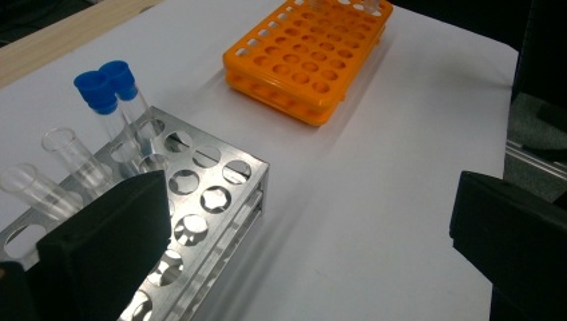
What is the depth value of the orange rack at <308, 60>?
12.1 in
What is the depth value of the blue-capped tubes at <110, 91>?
6.0 in
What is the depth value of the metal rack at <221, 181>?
7.2 in
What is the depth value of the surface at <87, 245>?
2.2 in
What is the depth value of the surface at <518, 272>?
2.6 in
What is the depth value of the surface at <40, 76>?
12.4 in
